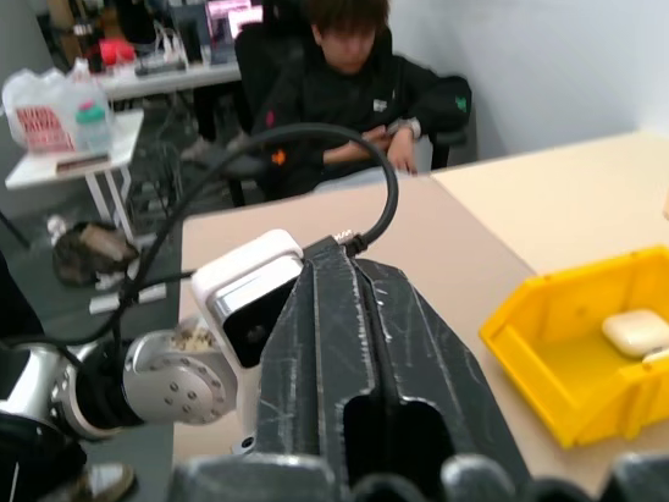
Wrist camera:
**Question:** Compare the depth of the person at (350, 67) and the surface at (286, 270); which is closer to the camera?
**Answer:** the surface at (286, 270)

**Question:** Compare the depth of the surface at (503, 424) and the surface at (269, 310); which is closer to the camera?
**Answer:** the surface at (503, 424)

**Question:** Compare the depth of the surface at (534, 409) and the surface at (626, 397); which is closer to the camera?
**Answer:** the surface at (626, 397)

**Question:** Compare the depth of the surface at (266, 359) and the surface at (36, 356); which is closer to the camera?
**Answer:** the surface at (266, 359)

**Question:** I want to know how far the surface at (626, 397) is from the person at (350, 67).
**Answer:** about 112.6 cm

